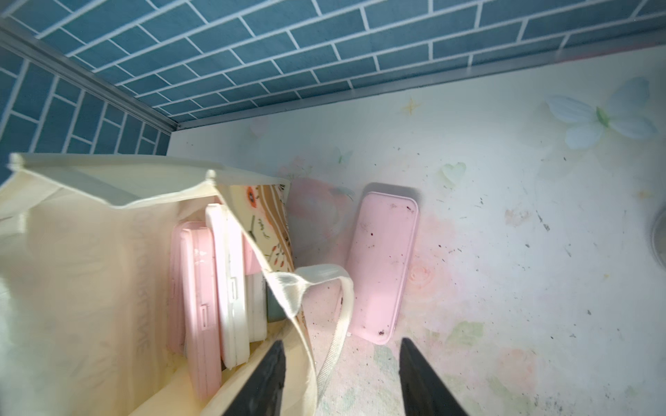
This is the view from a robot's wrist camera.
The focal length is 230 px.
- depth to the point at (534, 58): 37cm
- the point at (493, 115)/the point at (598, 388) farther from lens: The point at (493, 115)
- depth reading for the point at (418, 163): 39cm
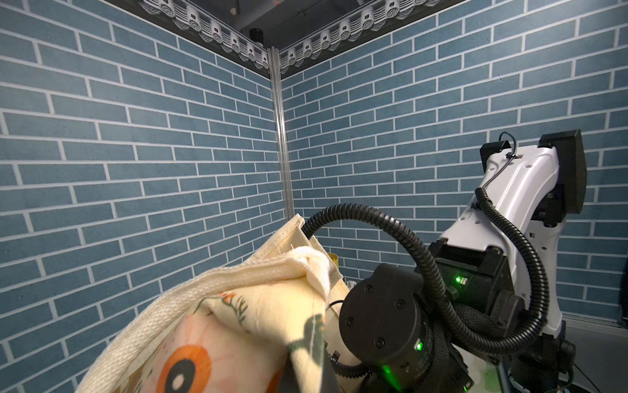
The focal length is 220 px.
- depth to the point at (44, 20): 42cm
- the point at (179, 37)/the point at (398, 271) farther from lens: The point at (179, 37)
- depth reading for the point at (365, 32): 75cm
